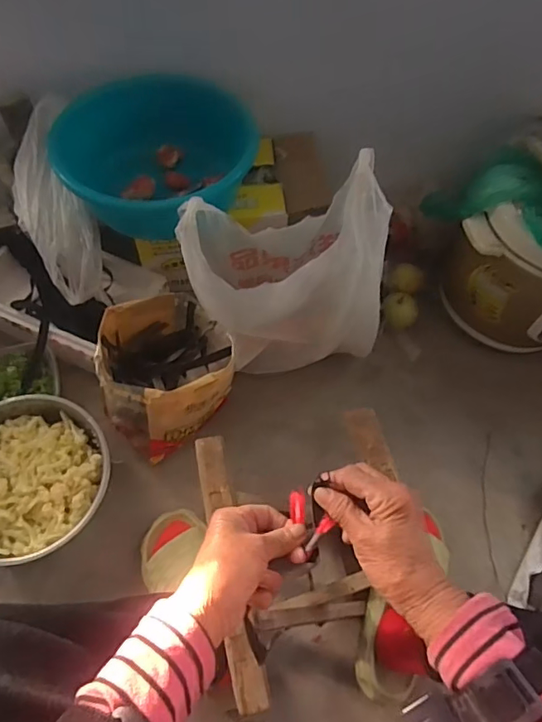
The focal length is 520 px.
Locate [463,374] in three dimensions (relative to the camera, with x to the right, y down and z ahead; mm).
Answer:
(378, 27, 1017)

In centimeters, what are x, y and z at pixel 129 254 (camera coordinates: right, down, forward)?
(-26.0, -19.6, 95.3)

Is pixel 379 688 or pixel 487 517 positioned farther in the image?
pixel 487 517

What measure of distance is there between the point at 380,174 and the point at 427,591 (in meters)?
0.84

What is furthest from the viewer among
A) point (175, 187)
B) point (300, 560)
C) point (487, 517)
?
point (175, 187)

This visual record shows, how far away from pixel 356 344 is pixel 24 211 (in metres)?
0.58

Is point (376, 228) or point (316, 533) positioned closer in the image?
point (316, 533)

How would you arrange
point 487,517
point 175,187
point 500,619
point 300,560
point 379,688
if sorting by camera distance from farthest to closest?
point 175,187 > point 487,517 > point 379,688 > point 300,560 > point 500,619

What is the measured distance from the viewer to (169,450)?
0.85m

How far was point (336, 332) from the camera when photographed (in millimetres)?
822

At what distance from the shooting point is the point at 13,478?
0.75 m

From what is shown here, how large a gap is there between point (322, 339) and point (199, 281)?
244 millimetres

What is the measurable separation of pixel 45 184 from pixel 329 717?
89.5cm

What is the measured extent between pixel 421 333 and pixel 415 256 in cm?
15.4

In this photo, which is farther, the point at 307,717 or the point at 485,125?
the point at 485,125

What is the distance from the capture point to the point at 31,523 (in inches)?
28.90

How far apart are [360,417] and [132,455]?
39.6 cm

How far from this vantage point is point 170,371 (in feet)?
2.44

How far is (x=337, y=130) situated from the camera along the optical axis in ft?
3.35

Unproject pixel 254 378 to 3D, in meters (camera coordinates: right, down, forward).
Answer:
(-0.029, 0.030, 0.878)

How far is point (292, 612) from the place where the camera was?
0.57 metres

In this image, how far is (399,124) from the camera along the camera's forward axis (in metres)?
0.97

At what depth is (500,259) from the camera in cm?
84.7
